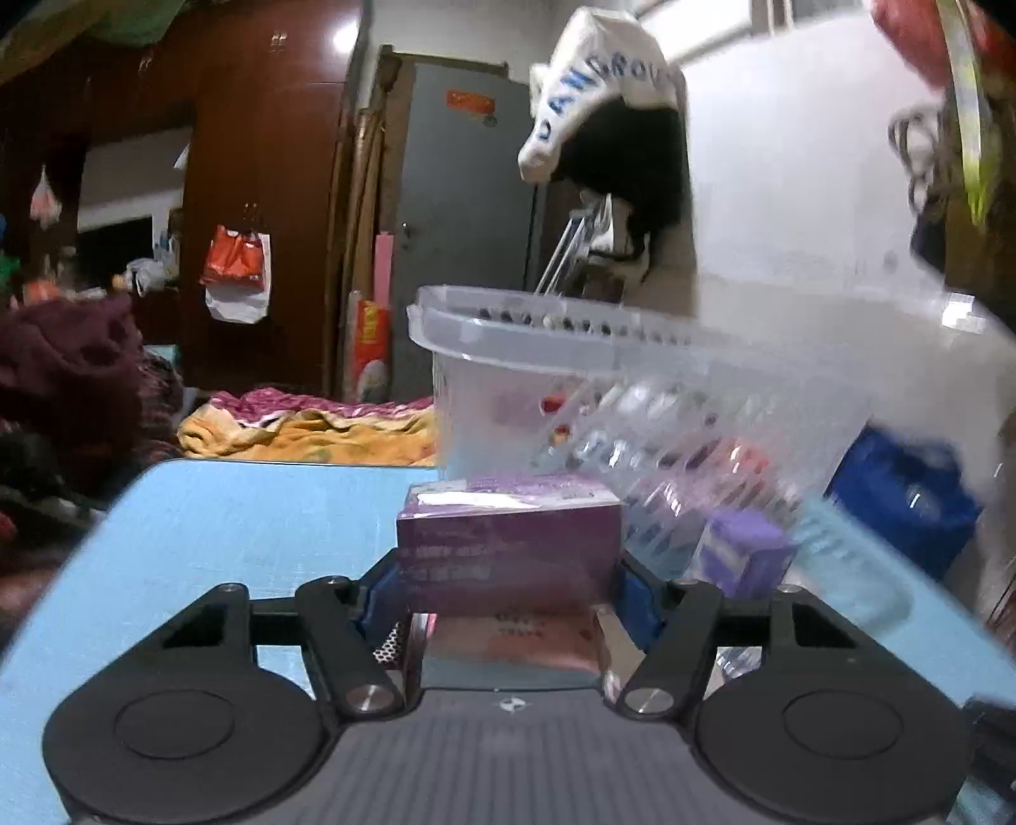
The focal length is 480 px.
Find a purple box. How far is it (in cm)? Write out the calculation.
Pixel: (509, 544)
Endpoints: (398, 551), (620, 541)
Size in the image = √((620 − 398)² + (551 − 541)²) = 222 px
Physical size ≈ 6.5 cm
Depth = focal length × physical size ÷ size in the image = 480 × 6.5 ÷ 222 = 14.1 cm
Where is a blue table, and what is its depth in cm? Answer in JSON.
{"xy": [241, 527], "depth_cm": 24.1}
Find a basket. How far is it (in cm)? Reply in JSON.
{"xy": [572, 356], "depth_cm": 17.6}
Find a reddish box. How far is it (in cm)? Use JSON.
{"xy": [513, 642], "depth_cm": 13.0}
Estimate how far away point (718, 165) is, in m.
0.98
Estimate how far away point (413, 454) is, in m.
0.93
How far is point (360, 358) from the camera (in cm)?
234.1
